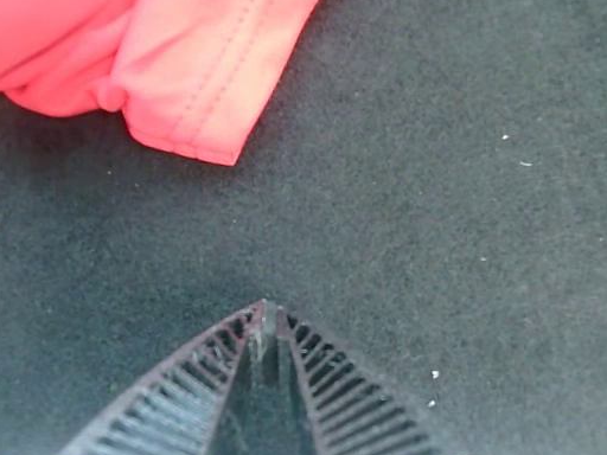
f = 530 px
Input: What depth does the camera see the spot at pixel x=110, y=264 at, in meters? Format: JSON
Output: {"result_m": 0.170}
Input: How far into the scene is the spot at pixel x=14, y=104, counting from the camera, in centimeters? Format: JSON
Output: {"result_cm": 18.4}
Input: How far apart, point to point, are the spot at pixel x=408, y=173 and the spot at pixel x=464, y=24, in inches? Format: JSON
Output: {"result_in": 2.0}
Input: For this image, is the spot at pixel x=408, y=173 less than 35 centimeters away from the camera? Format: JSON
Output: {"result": true}
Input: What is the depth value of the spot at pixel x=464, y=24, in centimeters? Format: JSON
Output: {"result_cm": 17.2}
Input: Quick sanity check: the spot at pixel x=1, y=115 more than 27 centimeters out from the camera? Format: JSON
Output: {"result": false}
